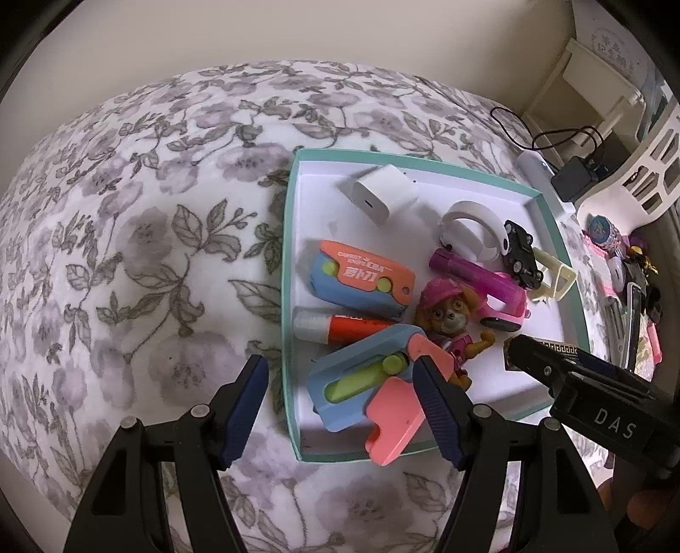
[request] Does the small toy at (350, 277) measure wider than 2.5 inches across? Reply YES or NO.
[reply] NO
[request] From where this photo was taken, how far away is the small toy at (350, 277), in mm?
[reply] 170 millimeters
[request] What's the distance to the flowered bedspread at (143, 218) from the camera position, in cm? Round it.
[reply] 19 centimeters
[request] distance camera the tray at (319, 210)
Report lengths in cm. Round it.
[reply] 21 centimeters
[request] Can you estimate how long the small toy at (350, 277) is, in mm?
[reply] 69 millimeters
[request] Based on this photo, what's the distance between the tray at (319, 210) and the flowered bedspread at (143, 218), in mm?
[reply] 172 millimeters
